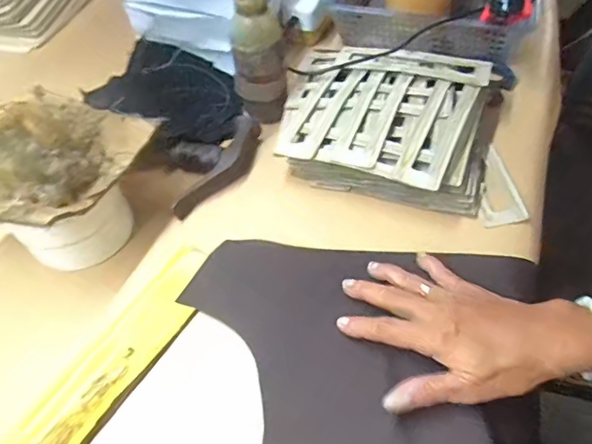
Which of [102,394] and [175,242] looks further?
[175,242]

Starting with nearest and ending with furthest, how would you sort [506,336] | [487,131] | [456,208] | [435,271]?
[506,336]
[435,271]
[456,208]
[487,131]

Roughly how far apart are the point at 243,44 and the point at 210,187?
0.135 meters

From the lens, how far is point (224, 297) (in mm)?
391

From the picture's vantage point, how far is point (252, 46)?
462 mm

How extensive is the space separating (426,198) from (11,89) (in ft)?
1.868

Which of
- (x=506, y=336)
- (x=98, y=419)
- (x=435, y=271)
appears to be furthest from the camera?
(x=435, y=271)

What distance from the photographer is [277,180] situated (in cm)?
47.2

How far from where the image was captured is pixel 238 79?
0.504m

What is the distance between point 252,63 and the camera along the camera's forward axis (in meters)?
0.472

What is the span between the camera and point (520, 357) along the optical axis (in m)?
0.292

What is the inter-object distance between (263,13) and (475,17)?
9.18 inches

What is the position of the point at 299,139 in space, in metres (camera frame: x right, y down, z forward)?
(0.005, -0.076, 0.461)

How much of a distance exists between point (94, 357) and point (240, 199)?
18.1 cm

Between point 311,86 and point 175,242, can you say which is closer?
point 175,242

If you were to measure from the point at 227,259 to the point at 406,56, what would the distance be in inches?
10.98

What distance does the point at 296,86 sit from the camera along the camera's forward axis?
504 millimetres

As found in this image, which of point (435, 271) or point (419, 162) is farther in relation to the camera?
point (419, 162)

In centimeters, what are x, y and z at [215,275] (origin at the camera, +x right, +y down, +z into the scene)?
(-6.4, 4.3, 40.6)

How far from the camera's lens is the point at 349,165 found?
0.424 meters

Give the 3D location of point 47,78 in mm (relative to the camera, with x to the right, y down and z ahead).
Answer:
(-331, -192, 707)

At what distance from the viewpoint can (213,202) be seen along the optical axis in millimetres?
464

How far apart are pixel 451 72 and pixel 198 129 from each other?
26.7 centimetres
